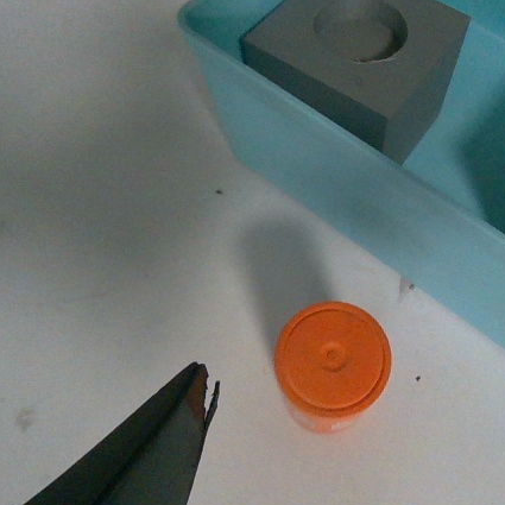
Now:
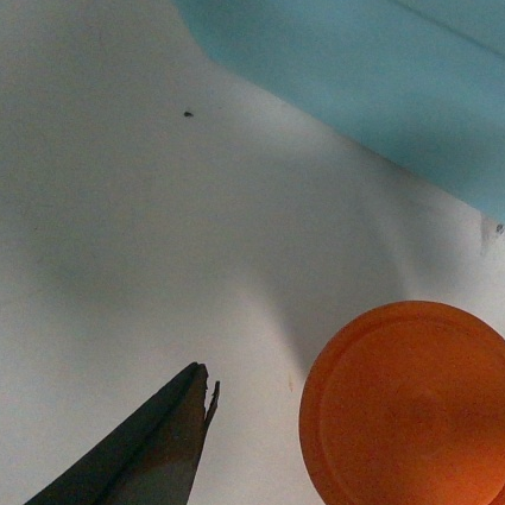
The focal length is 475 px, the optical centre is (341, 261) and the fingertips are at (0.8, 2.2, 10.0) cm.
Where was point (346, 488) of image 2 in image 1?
[297, 391]
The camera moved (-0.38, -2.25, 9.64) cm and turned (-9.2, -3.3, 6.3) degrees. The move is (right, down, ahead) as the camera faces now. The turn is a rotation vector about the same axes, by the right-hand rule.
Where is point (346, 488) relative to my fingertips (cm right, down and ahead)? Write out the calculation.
In image 1: (297, 391)
Lens distortion: small
With the camera's turn undone = (297, 391) rotated by (9.2, 3.3, -6.3) degrees = (335, 314)
Disparity in y = 314 − 488 = -174 px
Pixels from centre = 314 − 261 = 53 px
Depth = (focal length × move down − pixels from centre × move ahead) / disparity = (475 × (-2.25) − 53 × 9.64) / (-174) = (-1068.75 − 510.92) / (-174) = -1579.67 / (-174) = 9.1 cm
Right of the camera = (x − centre x) × depth / focal length = (346 − 341) × 9.1 / 475 = 0.1 cm
Down from the camera = (y − centre y) × depth / focal length = (488 − 261) × 9.1 / 475 = 4.3 cm
Offset = (right, down, depth) − fingertips = (0.1, 4.3, 9.1) − (0.8, 2.2, 10.0) = (-0.7, 2.1, -0.9) cm
Between the fingers? maybe
